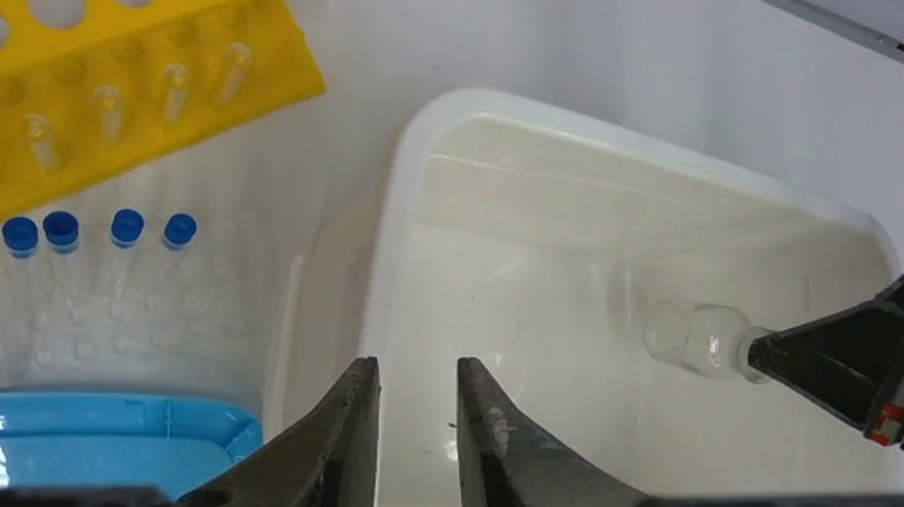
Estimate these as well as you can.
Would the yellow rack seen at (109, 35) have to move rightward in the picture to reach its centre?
yes
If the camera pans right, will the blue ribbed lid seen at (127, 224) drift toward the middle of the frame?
no
